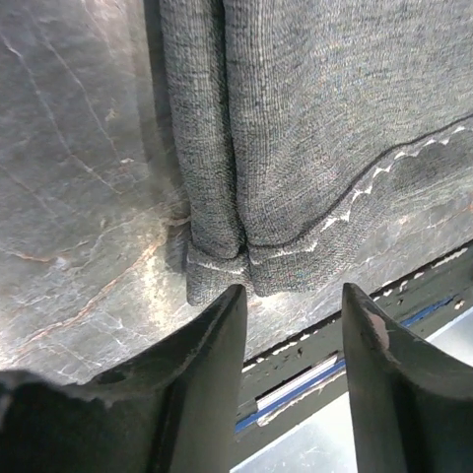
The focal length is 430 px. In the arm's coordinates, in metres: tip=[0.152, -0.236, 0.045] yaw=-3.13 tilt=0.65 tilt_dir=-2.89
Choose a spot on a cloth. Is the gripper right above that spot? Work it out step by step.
Cloth: at (362, 107)
Going straight down, the gripper lands at: (261, 259)
Offset right in the picture ≈ 0.060 m
Offset up in the picture ≈ 0.038 m
Picture right, in the arm's axes = (cos(yaw), sin(yaw)) = (cos(-3.13), sin(-3.13)) = (-1.000, -0.012)
Picture up, in the arm's axes = (-sin(yaw), cos(yaw)) = (0.012, -1.000)
Move = offset right · picture right + offset up · picture up = 0.060 · (-1.000, -0.012) + 0.038 · (0.012, -1.000) = (-0.060, -0.039) m
Target = tip + move = (0.152, -0.236) + (-0.060, -0.039) = (0.092, -0.275) m
Distance to move = √((-0.060)² + (-0.039)²) = 0.072 m
Lined up (within 0.02 m)? 0.072 ≥ 0.02, so no
